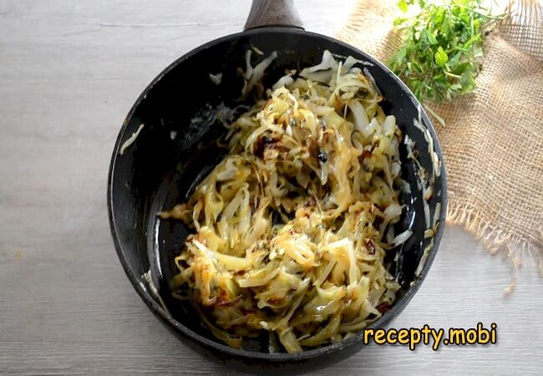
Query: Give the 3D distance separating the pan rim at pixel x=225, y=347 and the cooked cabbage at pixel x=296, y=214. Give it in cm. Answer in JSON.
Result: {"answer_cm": 13.7}
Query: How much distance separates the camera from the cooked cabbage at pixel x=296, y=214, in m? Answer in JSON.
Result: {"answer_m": 0.754}
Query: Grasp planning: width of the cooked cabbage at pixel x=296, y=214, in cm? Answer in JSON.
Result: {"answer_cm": 15.7}
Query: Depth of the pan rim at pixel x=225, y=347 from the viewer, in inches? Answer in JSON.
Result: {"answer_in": 26.0}
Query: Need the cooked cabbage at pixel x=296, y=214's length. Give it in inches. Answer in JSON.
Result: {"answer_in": 9.3}
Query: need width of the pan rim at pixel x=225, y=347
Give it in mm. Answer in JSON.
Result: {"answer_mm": 225}
